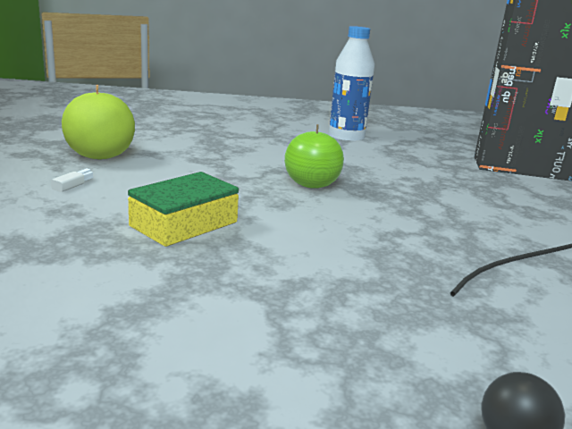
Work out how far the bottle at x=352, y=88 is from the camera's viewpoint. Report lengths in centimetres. It's about 84.1 cm away.
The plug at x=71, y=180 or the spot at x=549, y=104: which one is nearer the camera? That would be the plug at x=71, y=180.
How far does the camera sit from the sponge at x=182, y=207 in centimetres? Close to 51.4 cm.
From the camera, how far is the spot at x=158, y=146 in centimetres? Depth: 77.5 cm.
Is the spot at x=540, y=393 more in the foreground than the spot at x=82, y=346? Yes.
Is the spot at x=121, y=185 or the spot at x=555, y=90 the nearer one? Closer: the spot at x=121, y=185
